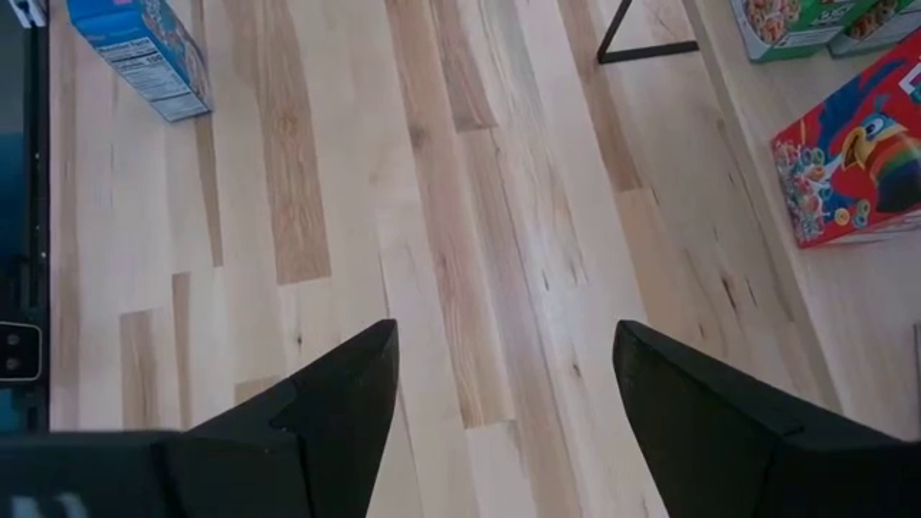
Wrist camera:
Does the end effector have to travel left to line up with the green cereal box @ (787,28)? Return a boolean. false
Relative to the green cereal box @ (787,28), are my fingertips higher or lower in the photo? lower
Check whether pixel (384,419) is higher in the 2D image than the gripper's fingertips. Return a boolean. false
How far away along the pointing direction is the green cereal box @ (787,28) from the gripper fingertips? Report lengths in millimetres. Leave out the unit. 204
